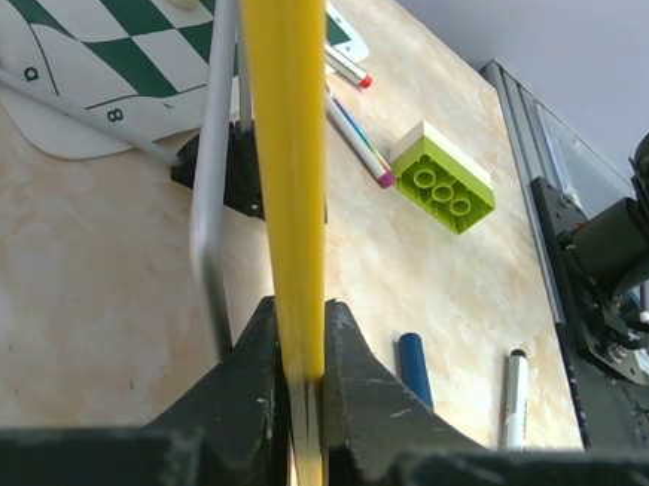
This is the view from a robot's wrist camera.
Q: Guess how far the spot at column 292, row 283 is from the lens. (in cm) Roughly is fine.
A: Approximately 8 centimeters
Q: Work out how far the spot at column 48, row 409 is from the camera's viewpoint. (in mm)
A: Approximately 184 millimeters
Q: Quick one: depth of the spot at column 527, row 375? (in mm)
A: Approximately 385 millimeters
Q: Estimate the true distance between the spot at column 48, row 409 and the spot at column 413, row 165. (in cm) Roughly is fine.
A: Approximately 28 centimeters
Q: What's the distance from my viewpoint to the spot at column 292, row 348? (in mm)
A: Approximately 94 millimeters
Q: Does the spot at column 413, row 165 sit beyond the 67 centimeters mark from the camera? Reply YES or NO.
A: NO
